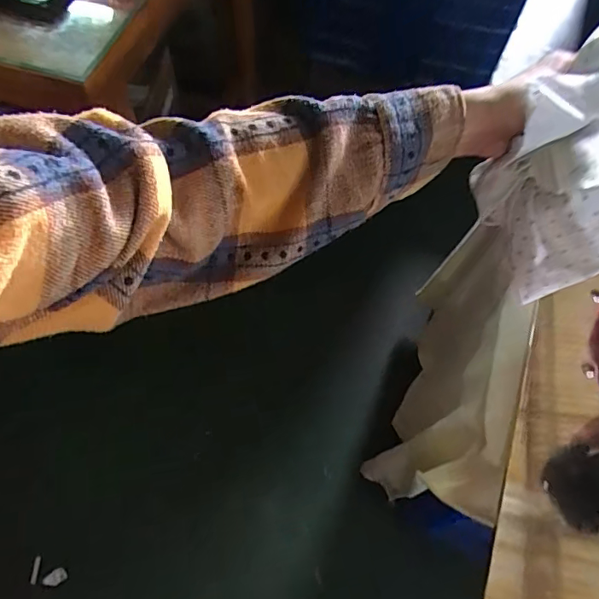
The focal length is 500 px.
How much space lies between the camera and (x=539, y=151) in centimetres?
36.2

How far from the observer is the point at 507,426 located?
1.354 feet

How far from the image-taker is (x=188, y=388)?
2.632ft

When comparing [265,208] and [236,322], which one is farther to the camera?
[236,322]

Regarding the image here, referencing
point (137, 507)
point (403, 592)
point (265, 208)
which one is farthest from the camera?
point (137, 507)

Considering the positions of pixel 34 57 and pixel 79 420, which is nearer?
pixel 34 57

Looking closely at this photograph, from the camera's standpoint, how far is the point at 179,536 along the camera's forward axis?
73.4 cm

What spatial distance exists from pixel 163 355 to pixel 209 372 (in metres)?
0.077

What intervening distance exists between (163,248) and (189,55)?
37.64 inches

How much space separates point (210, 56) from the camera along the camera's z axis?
3.703ft

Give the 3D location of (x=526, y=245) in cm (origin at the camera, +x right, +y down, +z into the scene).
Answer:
(18.3, -4.4, 39.6)

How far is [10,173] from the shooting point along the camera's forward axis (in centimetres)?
22.0

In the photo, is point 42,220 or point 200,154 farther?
point 200,154

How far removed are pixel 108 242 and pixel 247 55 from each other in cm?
99.0

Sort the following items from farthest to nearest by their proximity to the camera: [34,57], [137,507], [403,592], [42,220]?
[137,507], [403,592], [34,57], [42,220]

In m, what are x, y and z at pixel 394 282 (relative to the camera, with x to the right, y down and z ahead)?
(0.154, -0.030, 0.804)

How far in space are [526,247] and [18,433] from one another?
0.722 metres

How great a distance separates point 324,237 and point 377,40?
0.677m

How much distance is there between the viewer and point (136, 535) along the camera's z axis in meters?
0.727

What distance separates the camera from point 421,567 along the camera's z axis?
679mm

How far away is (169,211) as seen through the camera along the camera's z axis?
29.1 centimetres

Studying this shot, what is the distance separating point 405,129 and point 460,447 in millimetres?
280

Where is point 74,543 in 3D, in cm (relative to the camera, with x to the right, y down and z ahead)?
(-30.6, 33.1, 70.5)
